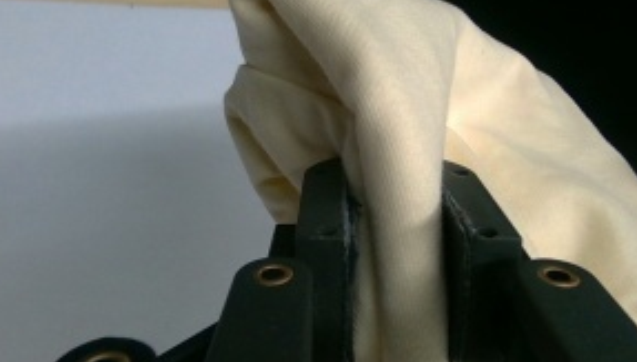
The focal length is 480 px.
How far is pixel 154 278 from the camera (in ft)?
0.768

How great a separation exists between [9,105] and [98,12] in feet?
0.305

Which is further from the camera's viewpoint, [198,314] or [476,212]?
[198,314]

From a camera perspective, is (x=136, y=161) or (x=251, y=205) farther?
(x=251, y=205)

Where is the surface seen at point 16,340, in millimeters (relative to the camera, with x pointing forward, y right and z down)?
(194, -118, 62)

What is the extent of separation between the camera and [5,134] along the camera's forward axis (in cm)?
23.4

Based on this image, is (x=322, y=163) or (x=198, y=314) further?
(x=198, y=314)

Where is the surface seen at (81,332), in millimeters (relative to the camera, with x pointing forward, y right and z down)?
(207, -99, 63)

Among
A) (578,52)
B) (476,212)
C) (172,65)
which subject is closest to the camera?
(476,212)

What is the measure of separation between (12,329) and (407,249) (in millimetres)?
181

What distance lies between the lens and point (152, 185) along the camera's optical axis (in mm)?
259

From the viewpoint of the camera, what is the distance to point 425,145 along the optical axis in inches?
3.48

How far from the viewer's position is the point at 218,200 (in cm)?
27.6

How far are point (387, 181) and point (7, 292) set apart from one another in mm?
186

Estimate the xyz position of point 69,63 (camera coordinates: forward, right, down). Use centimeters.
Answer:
(27.4, -13.9, -6.6)

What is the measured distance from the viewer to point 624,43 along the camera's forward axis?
1047 mm

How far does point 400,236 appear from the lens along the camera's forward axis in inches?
3.29

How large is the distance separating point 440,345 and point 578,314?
30mm

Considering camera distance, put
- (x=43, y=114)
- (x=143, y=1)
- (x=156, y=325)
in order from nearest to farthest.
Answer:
(x=156, y=325) < (x=43, y=114) < (x=143, y=1)

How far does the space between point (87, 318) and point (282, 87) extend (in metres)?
0.158

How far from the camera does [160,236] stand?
24.7cm

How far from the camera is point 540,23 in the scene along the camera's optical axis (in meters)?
1.180

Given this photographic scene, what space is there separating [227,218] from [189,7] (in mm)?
173
